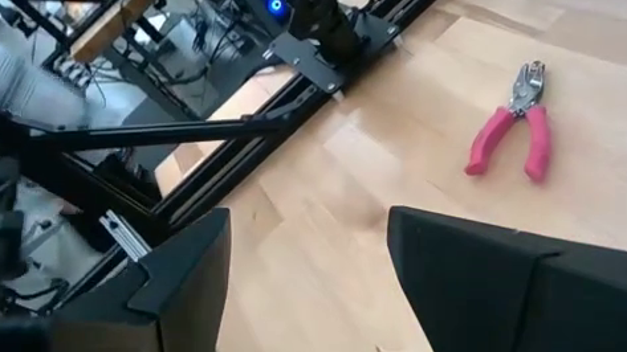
Q: Could you estimate how far the surface at 288,200 is from the camera? No need to be exact.
A: 0.52 metres
Q: Depth of the surface at 517,103 from the viewer? No need to be exact.
A: 0.42 metres
Q: Compared with the surface at 615,232, is the surface at 373,94 closer to the camera? Reply YES or NO.
A: NO
Q: Say how far the surface at 517,103 is from the surface at 261,351. No need to be exact.
A: 0.34 metres
Q: The surface at 261,351 — depth? No need to be exact.
A: 0.43 metres
Q: Is it the case that the surface at 336,298 is closer to the camera than the surface at 218,95? Reply YES or NO.
A: YES
Q: Between the surface at 615,232 and the surface at 373,94, what's the distance? No need to be exact.
A: 0.29 metres
